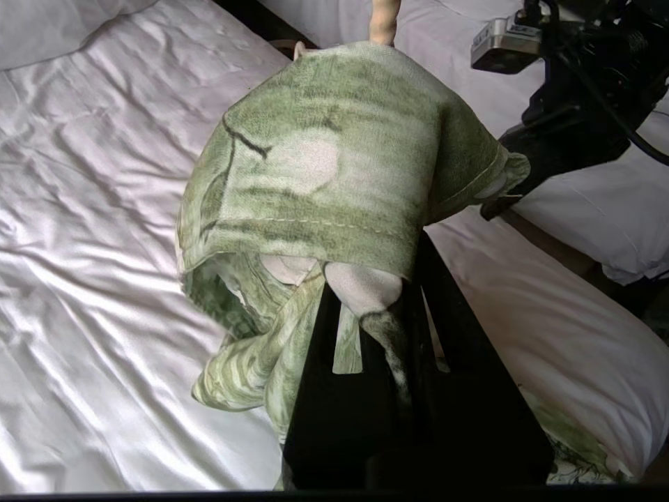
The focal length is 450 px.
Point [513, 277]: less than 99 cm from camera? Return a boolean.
true

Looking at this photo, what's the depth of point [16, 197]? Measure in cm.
It's 55.2 cm away.

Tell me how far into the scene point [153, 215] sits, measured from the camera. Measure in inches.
Around 22.6 in.

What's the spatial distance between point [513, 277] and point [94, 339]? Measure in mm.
Estimated: 513 mm.

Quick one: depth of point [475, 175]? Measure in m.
It's 0.109 m away.

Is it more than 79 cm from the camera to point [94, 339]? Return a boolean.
false

